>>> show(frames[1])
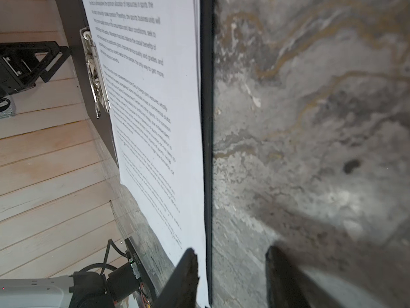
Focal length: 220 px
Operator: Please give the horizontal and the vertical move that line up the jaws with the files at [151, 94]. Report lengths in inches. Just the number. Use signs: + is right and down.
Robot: (-2.0, -1.7)
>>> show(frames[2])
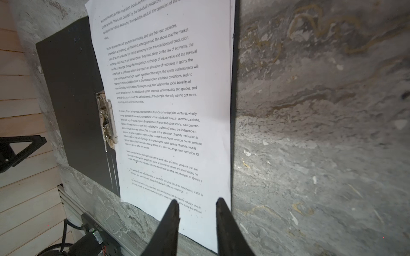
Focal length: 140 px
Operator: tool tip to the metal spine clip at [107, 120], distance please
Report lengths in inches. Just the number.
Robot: 8.9
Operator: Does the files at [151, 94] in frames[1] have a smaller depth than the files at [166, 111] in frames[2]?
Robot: Yes.
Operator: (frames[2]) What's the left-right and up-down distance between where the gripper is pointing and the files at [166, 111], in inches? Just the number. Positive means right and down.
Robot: (-1.3, -0.9)
